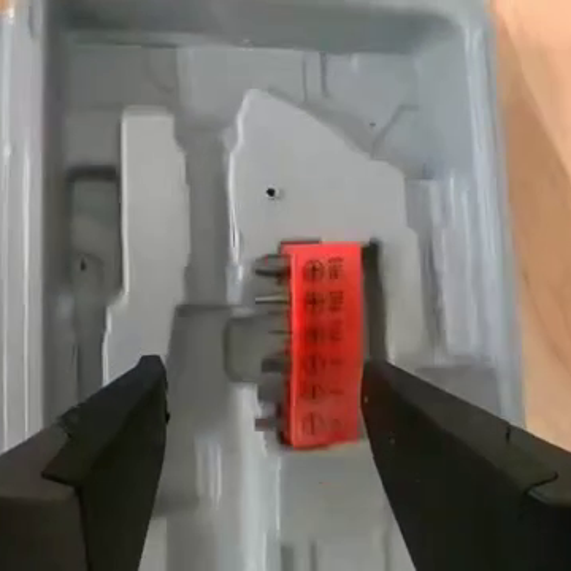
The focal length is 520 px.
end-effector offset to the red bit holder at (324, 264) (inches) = 0.6 right, 0.8 up, 0.9 forward
